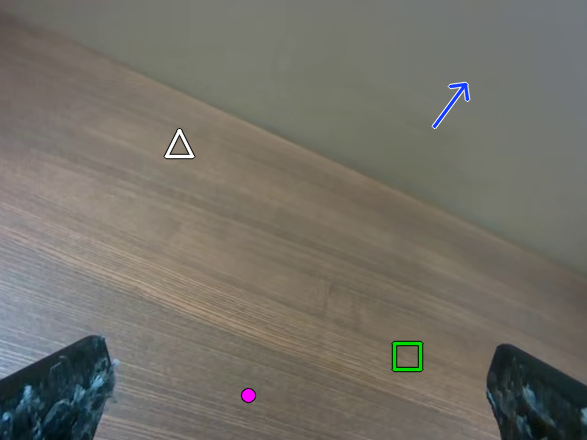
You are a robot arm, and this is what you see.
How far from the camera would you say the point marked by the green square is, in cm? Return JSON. {"estimate_cm": 37.7}
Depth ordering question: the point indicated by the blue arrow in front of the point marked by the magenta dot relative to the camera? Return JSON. {"estimate": false}
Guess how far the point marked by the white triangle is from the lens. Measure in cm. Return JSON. {"estimate_cm": 50.5}
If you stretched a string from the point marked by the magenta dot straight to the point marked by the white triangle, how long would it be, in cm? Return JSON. {"estimate_cm": 33.1}
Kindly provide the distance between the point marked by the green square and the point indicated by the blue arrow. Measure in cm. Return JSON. {"estimate_cm": 39.9}
